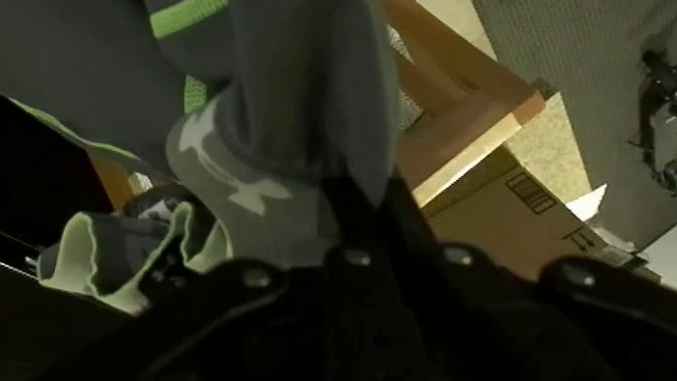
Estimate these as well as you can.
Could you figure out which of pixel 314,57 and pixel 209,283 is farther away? pixel 314,57
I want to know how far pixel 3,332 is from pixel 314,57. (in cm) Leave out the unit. 84.8
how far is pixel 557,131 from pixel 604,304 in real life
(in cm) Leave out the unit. 117.7
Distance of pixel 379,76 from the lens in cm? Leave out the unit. 15.6
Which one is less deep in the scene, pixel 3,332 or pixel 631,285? pixel 631,285
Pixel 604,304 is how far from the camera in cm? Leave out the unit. 12.1
